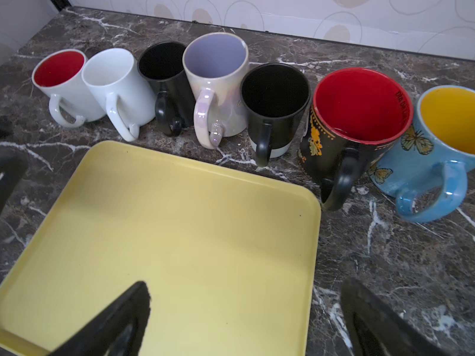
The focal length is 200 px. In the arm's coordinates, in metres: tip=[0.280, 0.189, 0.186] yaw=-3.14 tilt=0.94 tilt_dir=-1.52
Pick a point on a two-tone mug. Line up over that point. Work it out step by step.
Two-tone mug: pixel (272, 123)
Going straight down, the gripper lands at: (253, 286)
Gap right in the picture: about 0.028 m
Gap up in the picture: about 0.160 m
Picture right, in the arm's axes = (cos(yaw), sin(yaw)) = (cos(-3.14), sin(-3.14)) = (-1.000, -0.002)
Picture up, in the arm's axes = (-sin(yaw), cos(yaw)) = (0.002, -1.000)
Move = gap right * picture right + gap up * picture up = 0.028 * (-1.000, -0.002) + 0.160 * (0.002, -1.000) = (-0.028, -0.160) m
Goal = tip + move = (0.280, 0.189) + (-0.028, -0.160) = (0.252, 0.029) m
Length of the move = sqrt((-0.028)^2 + (-0.160)^2) = 0.162 m
Lined up before the move (within 0.02 m)? 0.162 >= 0.02, so no
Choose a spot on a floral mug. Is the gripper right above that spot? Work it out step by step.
Floral mug: pixel (331, 147)
Going straight down, the gripper lands at: (253, 286)
Gap right in the picture: about 0.092 m
Gap up in the picture: about 0.130 m
Picture right, in the arm's axes = (cos(yaw), sin(yaw)) = (cos(-3.14), sin(-3.14)) = (-1.000, -0.002)
Picture up, in the arm's axes = (-sin(yaw), cos(yaw)) = (0.002, -1.000)
Move = gap right * picture right + gap up * picture up = 0.092 * (-1.000, -0.002) + 0.130 * (0.002, -1.000) = (-0.092, -0.130) m
Goal = tip + move = (0.280, 0.189) + (-0.092, -0.130) = (0.188, 0.059) m
Length of the move = sqrt((-0.092)^2 + (-0.130)^2) = 0.159 m
Lined up (within 0.02 m)? 0.159 >= 0.02, so no
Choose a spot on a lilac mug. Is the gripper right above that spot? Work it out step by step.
Lilac mug: pixel (223, 101)
Going straight down, the gripper lands at: (253, 286)
Gap right in the picture: about -0.034 m
Gap up in the picture: about 0.209 m
Picture right, in the arm's axes = (cos(yaw), sin(yaw)) = (cos(-3.14), sin(-3.14)) = (-1.000, -0.002)
Picture up, in the arm's axes = (-sin(yaw), cos(yaw)) = (0.002, -1.000)
Move = gap right * picture right + gap up * picture up = -0.034 * (-1.000, -0.002) + 0.209 * (0.002, -1.000) = (0.034, -0.209) m
Goal = tip + move = (0.280, 0.189) + (0.034, -0.209) = (0.314, -0.020) m
Length of the move = sqrt(0.034^2 + (-0.209)^2) = 0.212 m
Lined up (within 0.02 m)? 0.212 >= 0.02, so no
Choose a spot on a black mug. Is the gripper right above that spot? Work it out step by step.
Black mug: pixel (170, 80)
Going straight down, the gripper lands at: (253, 286)
Gap right in the picture: about -0.107 m
Gap up in the picture: about 0.239 m
Picture right, in the arm's axes = (cos(yaw), sin(yaw)) = (cos(-3.14), sin(-3.14)) = (-1.000, -0.002)
Picture up, in the arm's axes = (-sin(yaw), cos(yaw)) = (0.002, -1.000)
Move = gap right * picture right + gap up * picture up = -0.107 * (-1.000, -0.002) + 0.239 * (0.002, -1.000) = (0.107, -0.239) m
Goal = tip + move = (0.280, 0.189) + (0.107, -0.239) = (0.387, -0.050) m
Length of the move = sqrt(0.107^2 + (-0.239)^2) = 0.262 m
Lined up (within 0.02 m)? 0.262 >= 0.02, so no
